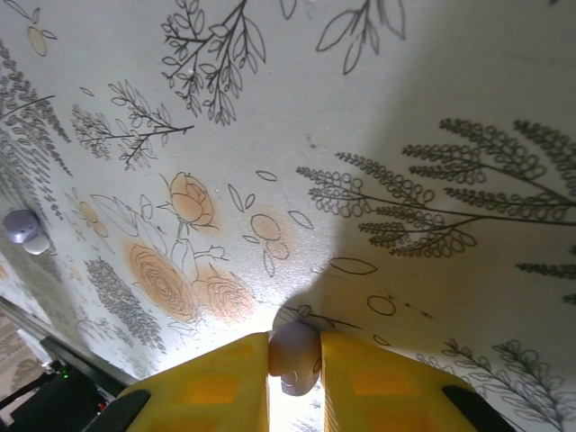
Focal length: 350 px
how far pixel (x=10, y=178) from the whitish bud at (x=36, y=244)
(Unit: cm) approx. 3.7 cm
Compute the norm of the vector from the floral tablecloth at (x=405, y=108) to pixel (x=481, y=279). (Unit: cm) approx. 3.3 cm
Where along the depth axis is the floral tablecloth at (x=405, y=108), counting from the camera? (Unit: cm) approx. 5.3 cm
For the log: distance between pixel (x=94, y=370) and pixel (x=93, y=204)? (Unit: cm) approx. 27.1 cm
